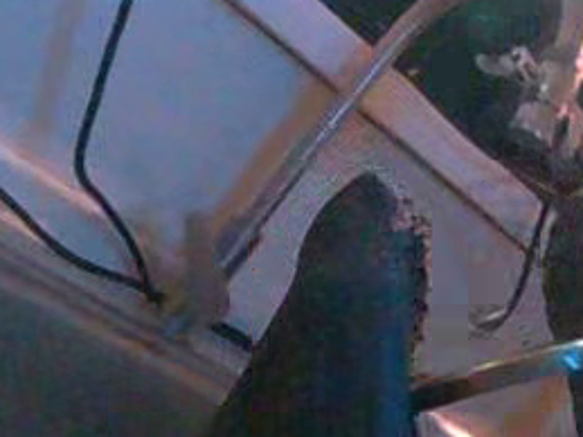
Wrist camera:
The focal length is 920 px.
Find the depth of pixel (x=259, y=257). 26.0 inches.
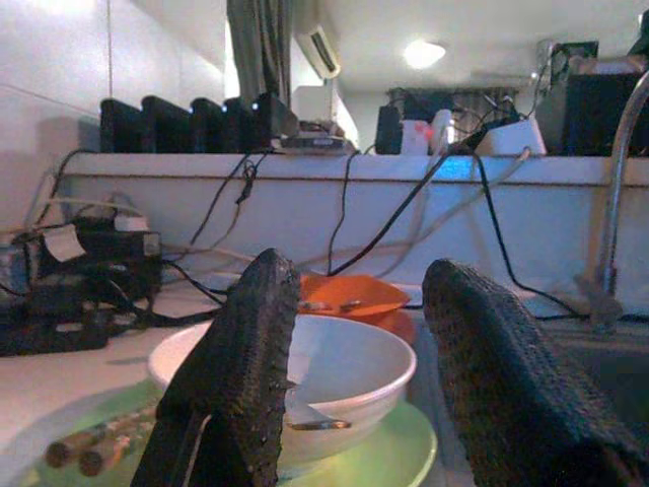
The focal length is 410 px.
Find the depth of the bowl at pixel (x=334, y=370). 11.2 inches.
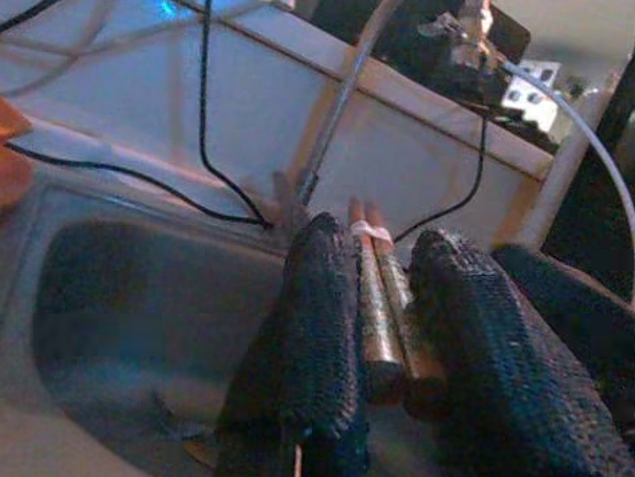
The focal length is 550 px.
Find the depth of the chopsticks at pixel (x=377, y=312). 3.2 inches.
